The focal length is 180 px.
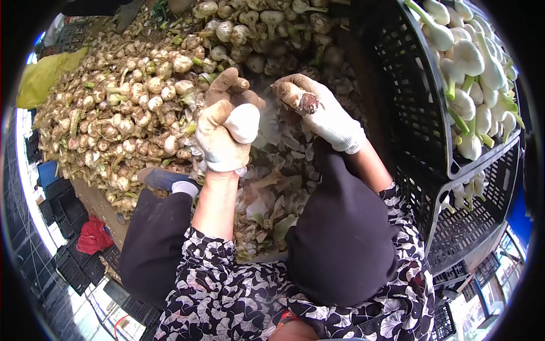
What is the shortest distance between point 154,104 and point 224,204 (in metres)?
0.364

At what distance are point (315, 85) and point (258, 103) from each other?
82 millimetres

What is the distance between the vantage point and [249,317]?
0.530ft

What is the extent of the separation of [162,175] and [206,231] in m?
0.361

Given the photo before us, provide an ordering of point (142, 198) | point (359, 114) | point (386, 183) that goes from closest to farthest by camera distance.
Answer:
point (386, 183), point (142, 198), point (359, 114)

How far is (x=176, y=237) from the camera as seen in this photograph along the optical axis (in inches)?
12.86

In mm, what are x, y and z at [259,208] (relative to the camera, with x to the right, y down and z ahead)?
(-27, 95, 518)

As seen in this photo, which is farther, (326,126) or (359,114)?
(359,114)

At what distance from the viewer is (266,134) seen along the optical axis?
44.7 cm

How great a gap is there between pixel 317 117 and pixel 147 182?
1.868ft

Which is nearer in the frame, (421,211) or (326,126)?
(326,126)

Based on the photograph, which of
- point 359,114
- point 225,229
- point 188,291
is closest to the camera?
point 188,291

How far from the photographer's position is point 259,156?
0.523 metres

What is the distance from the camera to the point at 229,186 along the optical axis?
0.850ft

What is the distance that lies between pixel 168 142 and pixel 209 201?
33.9cm

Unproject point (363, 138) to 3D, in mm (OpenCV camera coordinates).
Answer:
(130, -53, 214)

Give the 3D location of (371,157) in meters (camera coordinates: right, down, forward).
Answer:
(0.147, -0.027, 0.221)

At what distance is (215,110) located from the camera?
0.193 meters

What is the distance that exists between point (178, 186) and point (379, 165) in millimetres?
536

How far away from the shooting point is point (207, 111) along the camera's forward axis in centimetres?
19.1

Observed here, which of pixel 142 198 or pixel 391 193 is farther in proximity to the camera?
pixel 142 198

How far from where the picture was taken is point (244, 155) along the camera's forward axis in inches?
9.77

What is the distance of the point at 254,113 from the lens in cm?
21.5
